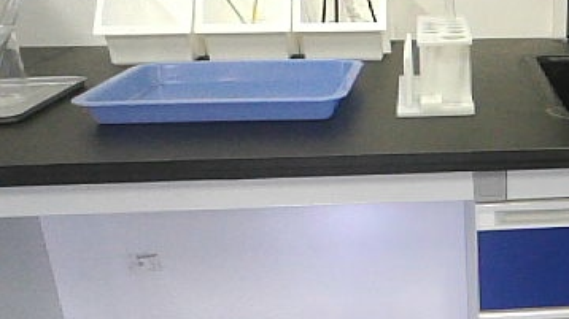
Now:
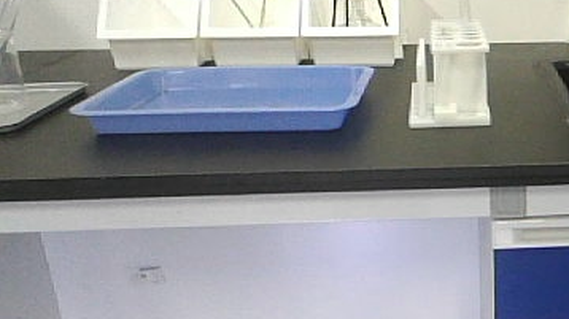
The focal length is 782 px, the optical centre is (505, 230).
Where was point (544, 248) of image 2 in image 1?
[525, 229]
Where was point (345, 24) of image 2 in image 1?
[335, 20]
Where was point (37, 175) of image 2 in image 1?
[42, 161]
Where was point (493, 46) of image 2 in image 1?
[477, 41]
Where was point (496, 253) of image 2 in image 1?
[480, 234]
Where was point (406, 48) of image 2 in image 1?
[393, 43]
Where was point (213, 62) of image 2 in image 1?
[207, 57]
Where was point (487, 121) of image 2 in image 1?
[471, 110]
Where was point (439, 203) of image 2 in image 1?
[425, 187]
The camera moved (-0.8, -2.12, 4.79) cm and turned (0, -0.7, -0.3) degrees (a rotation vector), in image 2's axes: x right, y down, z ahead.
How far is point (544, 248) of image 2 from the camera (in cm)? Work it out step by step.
Same point in image 1: (525, 229)
Lens distortion: small
Corrected for the turn = (525, 229) rotated by (0, 0.7, 0.3) degrees = (535, 229)
Disparity in y = 229 - 248 = -19 px
Pixels from centre = 229 - 230 = -1 px
Depth = (focal length * move down - pixels from centre * move ahead) / disparity = (782 * (-2.12) - (-1) * 4.79) / (-19) = (-1657.84 - (-4.79)) / (-19) = -1653.05 / (-19) = 87.0 cm
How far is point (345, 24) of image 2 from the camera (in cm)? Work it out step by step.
Same point in image 1: (335, 20)
Lens distortion: small
Corrected for the turn = (335, 20) rotated by (0, 0.7, 0.3) degrees = (346, 20)
Disparity in y = 20 - 24 = -4 px, too small to triangulate
Estimated depth ~ 133.2 cm
